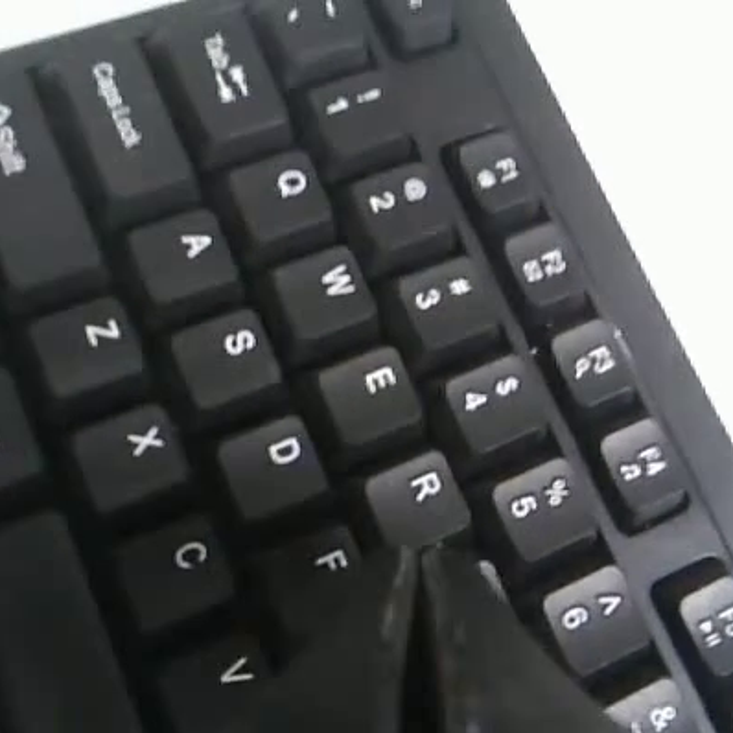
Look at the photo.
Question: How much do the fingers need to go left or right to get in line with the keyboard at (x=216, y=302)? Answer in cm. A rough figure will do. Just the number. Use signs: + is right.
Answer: -3

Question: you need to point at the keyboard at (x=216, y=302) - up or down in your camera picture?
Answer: up

